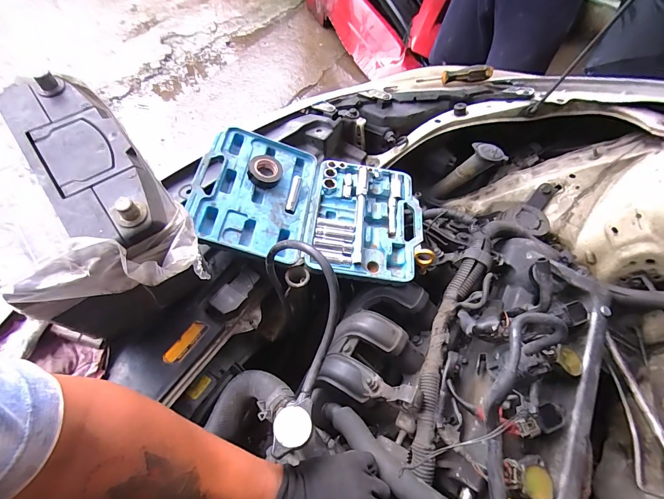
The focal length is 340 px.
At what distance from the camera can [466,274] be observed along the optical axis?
0.54 meters

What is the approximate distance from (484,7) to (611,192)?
2.493ft

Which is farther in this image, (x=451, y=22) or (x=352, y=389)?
(x=451, y=22)

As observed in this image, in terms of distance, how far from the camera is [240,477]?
316 mm

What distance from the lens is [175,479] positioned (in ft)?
0.87

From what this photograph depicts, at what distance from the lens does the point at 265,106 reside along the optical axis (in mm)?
1854

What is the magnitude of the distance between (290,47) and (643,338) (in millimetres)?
2148

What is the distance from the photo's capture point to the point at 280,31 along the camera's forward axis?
2.22 metres

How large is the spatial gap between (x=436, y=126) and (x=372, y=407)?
1.816ft

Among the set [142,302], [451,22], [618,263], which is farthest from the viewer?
[451,22]

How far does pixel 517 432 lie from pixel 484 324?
0.445 feet

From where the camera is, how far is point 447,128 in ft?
2.35

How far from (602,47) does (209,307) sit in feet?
7.46

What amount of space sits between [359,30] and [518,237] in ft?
6.65

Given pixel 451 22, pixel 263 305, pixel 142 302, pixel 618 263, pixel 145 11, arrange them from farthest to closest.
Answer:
1. pixel 145 11
2. pixel 451 22
3. pixel 618 263
4. pixel 263 305
5. pixel 142 302

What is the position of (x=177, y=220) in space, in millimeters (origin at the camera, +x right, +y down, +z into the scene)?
(-168, -30, 361)

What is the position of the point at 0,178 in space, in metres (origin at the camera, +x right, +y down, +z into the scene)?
(-0.342, -0.072, 0.335)

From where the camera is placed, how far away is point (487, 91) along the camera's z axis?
28.27 inches

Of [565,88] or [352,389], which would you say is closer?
[352,389]

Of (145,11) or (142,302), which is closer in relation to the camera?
(142,302)

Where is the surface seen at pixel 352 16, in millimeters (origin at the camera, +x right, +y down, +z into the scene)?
(112, -1370, 2048)

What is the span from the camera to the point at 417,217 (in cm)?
62.3

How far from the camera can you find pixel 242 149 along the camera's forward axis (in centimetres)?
61.9
